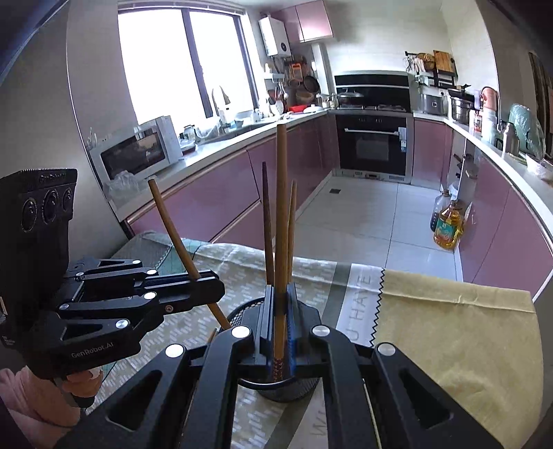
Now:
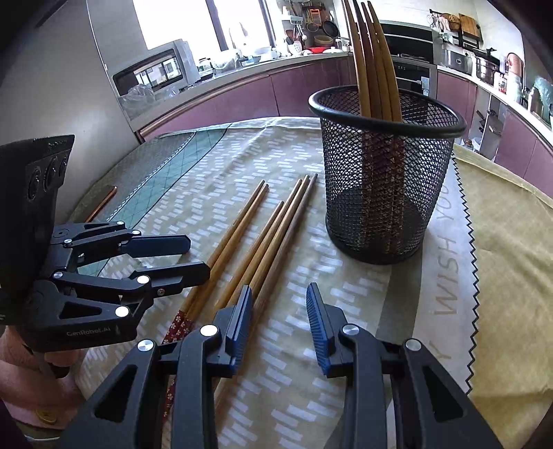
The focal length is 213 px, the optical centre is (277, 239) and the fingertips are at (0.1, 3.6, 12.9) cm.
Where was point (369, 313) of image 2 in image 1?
[266, 429]
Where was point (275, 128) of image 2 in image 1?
[230, 264]
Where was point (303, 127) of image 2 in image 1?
[251, 266]
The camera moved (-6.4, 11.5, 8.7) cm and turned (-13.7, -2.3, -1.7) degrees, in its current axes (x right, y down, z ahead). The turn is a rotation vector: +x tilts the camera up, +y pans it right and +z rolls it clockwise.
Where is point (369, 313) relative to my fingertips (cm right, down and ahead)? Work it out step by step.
In image 1: (266, 429)
Lens distortion: too large to triangulate
Depth ≈ 11.4 cm
Right of the camera ≈ 5.5 cm
Down from the camera ≈ 4.4 cm
Offset = (right, down, depth) - fingertips = (5.5, 4.4, 11.4) - (0.1, 3.6, 12.9) = (5.4, 0.8, -1.5) cm
Is that point where the fingertips would close? no
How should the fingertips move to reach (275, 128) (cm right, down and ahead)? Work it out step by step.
In image 1: (230, 264)
Lens distortion: too large to triangulate
Depth ≈ 28.0 cm
Right of the camera ≈ -0.3 cm
Down from the camera ≈ -16.2 cm
Offset = (right, down, depth) - fingertips = (-0.3, -16.2, 28.0) - (0.1, 3.6, 12.9) = (-0.4, -19.8, 15.1) cm
Is that point where the fingertips would close? no
